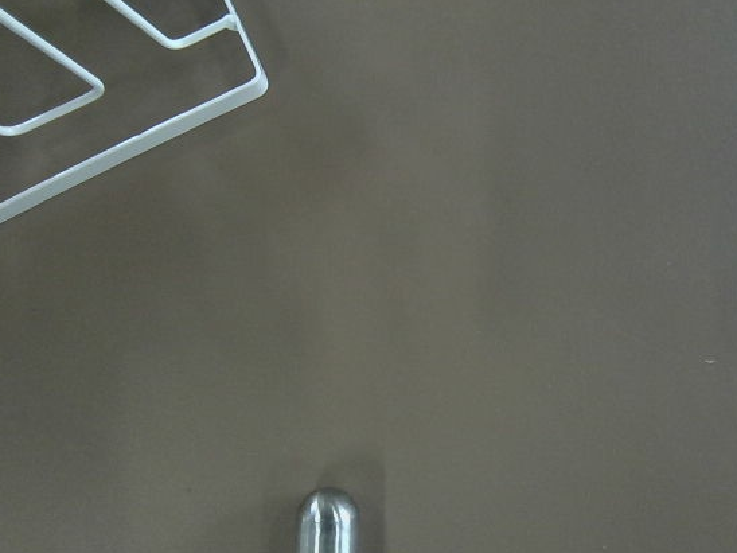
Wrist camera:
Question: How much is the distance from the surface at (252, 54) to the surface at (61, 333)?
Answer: It comes to 0.134 m.

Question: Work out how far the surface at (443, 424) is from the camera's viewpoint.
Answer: The surface at (443, 424) sits about 0.246 m away.

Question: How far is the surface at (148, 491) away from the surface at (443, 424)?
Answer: It comes to 0.121 m.

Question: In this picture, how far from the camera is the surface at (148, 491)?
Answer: 0.251 m from the camera.

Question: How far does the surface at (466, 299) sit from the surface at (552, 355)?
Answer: Around 0.041 m.

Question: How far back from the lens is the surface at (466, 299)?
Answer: That's 0.247 m.

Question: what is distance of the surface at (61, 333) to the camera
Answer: Maybe 0.254 m.

